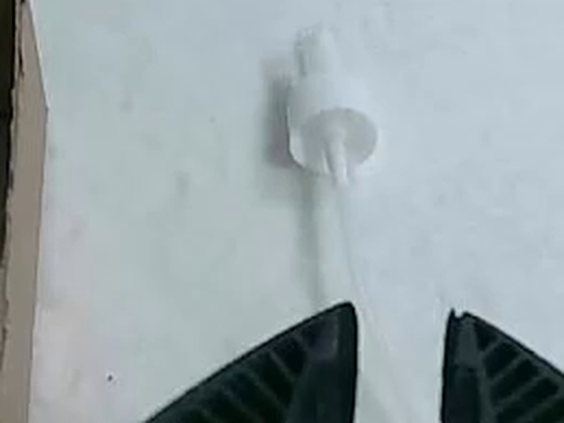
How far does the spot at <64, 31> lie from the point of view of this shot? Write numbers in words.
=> thirty-two centimetres
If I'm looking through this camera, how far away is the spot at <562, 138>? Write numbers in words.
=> thirty centimetres
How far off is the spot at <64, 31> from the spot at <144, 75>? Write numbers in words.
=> three centimetres
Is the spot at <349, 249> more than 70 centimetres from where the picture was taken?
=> no
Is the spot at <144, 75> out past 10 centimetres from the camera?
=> yes
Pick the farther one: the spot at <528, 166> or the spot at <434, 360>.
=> the spot at <528, 166>
